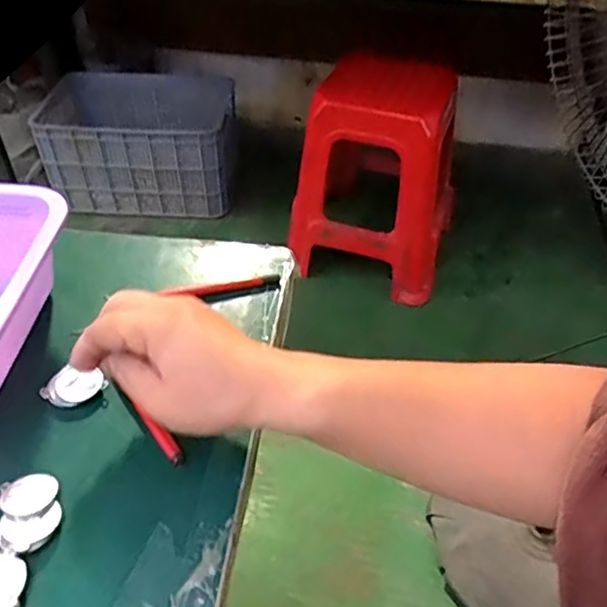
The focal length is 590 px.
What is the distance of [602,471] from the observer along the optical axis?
10.84 inches

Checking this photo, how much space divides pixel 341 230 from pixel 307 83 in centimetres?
69.5

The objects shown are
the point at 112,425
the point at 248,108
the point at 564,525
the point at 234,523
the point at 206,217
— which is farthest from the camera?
the point at 248,108

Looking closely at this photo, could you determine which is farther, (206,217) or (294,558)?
(206,217)

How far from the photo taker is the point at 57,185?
1.596m

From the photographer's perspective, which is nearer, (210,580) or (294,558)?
(210,580)

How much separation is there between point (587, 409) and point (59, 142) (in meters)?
1.520

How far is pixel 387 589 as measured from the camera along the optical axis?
3.247 feet

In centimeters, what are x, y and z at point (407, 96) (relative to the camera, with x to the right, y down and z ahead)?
(26.6, -52.9, 150.1)

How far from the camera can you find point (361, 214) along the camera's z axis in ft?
5.748

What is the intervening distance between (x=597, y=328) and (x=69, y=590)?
1374 mm

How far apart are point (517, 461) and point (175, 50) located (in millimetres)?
1785

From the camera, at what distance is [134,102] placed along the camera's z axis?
1.676m

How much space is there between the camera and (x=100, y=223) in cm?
167.8

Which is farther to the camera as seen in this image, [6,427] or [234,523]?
[6,427]

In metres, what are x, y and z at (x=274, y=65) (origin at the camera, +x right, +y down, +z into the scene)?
(-0.087, -0.714, 1.761)

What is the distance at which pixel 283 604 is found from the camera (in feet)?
3.139

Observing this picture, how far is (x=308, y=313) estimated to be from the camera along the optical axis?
153.7 centimetres

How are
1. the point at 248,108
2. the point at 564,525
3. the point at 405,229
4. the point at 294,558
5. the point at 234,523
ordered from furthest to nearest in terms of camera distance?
the point at 248,108 > the point at 405,229 > the point at 294,558 > the point at 234,523 > the point at 564,525

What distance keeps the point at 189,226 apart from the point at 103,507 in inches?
55.63

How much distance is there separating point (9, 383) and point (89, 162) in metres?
1.289

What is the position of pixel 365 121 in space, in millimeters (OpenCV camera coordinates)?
(125, -368, 1190)

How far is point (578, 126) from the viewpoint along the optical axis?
570 mm
